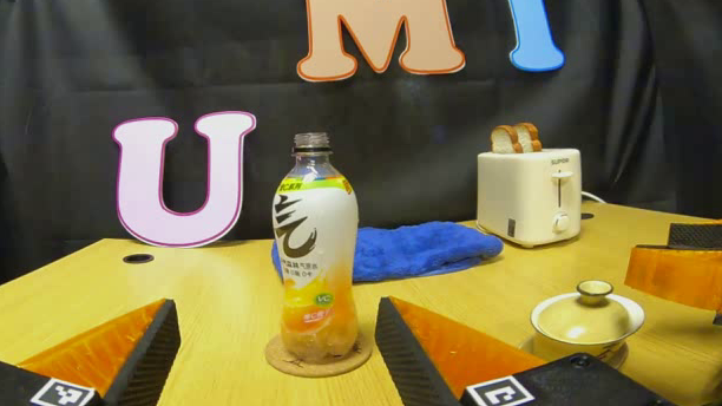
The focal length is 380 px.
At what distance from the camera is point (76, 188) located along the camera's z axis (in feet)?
1.93

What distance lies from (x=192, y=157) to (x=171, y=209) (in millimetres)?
122

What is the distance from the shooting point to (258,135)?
0.66 m

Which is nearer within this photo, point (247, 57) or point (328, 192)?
point (328, 192)

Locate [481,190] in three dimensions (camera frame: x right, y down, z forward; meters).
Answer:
(0.230, -0.019, 0.692)

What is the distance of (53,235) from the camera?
586 millimetres

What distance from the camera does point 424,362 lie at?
0.353 ft

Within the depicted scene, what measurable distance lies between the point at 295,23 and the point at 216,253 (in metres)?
0.50

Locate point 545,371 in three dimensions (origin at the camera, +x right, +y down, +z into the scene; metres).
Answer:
(0.054, 0.054, 0.086)

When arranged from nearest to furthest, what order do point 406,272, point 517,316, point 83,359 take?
point 83,359 → point 517,316 → point 406,272

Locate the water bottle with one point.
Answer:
[315,253]

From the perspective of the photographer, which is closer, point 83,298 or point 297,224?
point 297,224

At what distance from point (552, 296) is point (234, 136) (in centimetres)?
58.0

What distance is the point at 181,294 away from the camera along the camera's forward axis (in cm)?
41.1

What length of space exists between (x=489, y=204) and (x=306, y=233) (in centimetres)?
49.8

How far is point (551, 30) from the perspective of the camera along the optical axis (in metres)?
0.74

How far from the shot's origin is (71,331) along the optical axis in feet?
0.89

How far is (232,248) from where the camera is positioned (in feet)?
2.07
